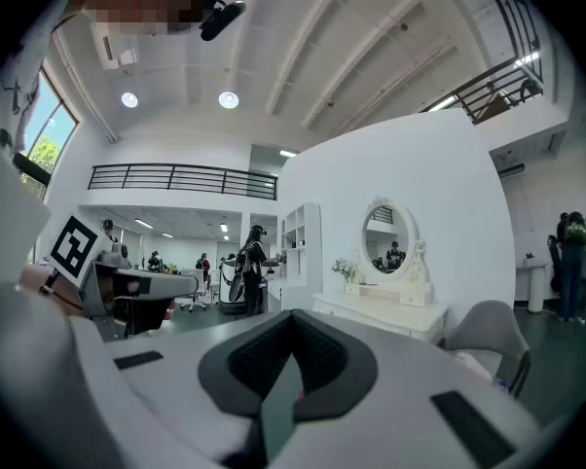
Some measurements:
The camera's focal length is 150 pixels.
<question>The spot at (292, 253) is how far from the camera?
[A] 123 cm
[B] 255 cm</question>
<answer>[B]</answer>
<question>The spot at (241, 190) is how far from the camera?
[A] 234 cm
[B] 393 cm</question>
<answer>[B]</answer>
<question>The spot at (314, 284) is how far from the camera?
[A] 188 cm
[B] 360 cm
[C] 691 cm
[D] 1325 cm</question>
<answer>[A]</answer>
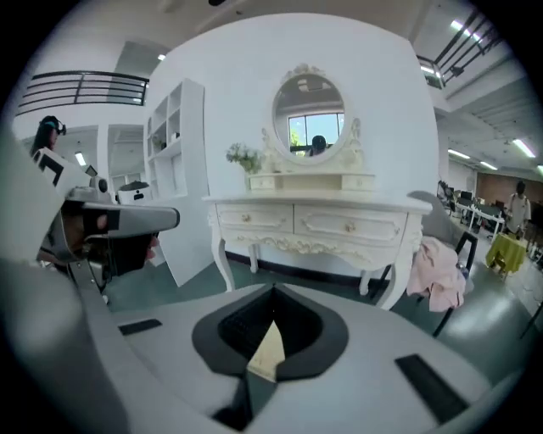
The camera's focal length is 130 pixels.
<question>The spot at (213, 286) is how far from the camera?
[A] 99 cm
[B] 146 cm
[C] 45 cm
[D] 67 cm</question>
<answer>[A]</answer>
<question>The spot at (167, 171) is how far from the camera?
[A] 195 cm
[B] 129 cm
[C] 296 cm
[D] 449 cm</question>
<answer>[B]</answer>
<question>The spot at (172, 250) is how far from the camera?
[A] 90 cm
[B] 58 cm</question>
<answer>[A]</answer>
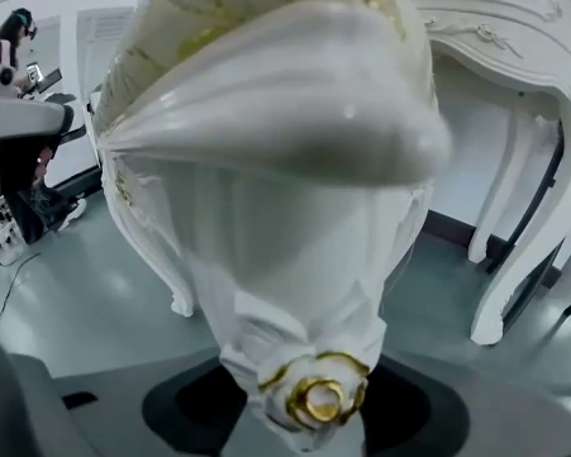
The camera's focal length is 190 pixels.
<question>The spot at (456, 224) is how far from the camera?
[A] 61 cm
[B] 36 cm
[C] 101 cm
[D] 168 cm</question>
<answer>[A]</answer>
<question>The spot at (143, 339) is how far from the camera?
[A] 37 cm
[B] 53 cm</question>
<answer>[A]</answer>
<question>The spot at (460, 267) is how far from the camera?
[A] 52 cm
[B] 13 cm
[C] 26 cm</question>
<answer>[A]</answer>
